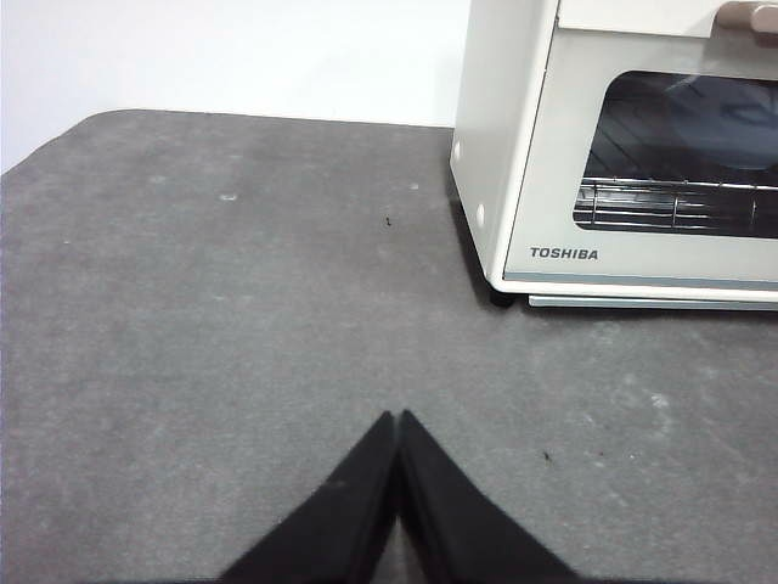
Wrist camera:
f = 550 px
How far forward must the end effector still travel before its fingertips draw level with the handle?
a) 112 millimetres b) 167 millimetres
b) 167 millimetres
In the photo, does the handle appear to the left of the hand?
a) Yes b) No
b) No
